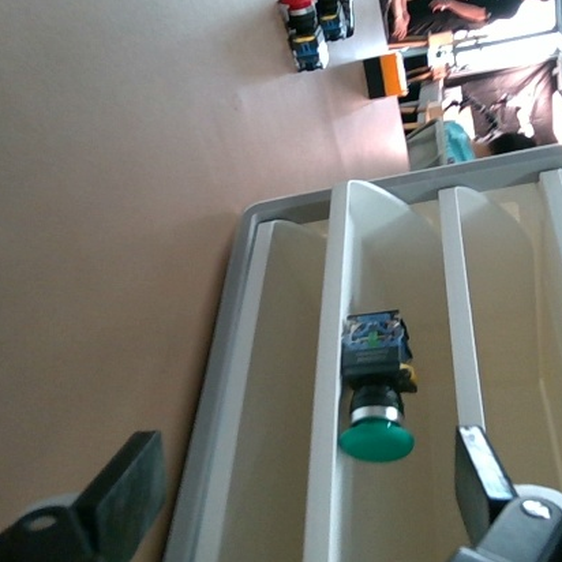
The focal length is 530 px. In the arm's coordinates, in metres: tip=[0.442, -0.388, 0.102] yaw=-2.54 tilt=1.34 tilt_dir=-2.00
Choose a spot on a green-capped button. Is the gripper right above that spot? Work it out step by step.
Green-capped button: pixel (375, 441)
Spot straight below the gripper: (27, 453)
Gap right in the picture: about 0.089 m
Gap up in the picture: about 0.007 m
Picture right, in the arm's axes = (cos(yaw), sin(yaw)) = (cos(-2.54), sin(-2.54)) = (-0.824, -0.566)
Picture up, in the arm's axes = (-sin(yaw), cos(yaw)) = (0.566, -0.824)
Move = gap right * picture right + gap up * picture up = 0.089 * (-0.824, -0.566) + 0.007 * (0.566, -0.824) = (-0.069, -0.056) m
New position = tip + move = (0.442, -0.388) + (-0.069, -0.056) = (0.373, -0.444) m
Length of the move = sqrt((-0.069)^2 + (-0.056)^2) = 0.089 m
Lined up (within 0.02 m)? 0.089 >= 0.02, so no
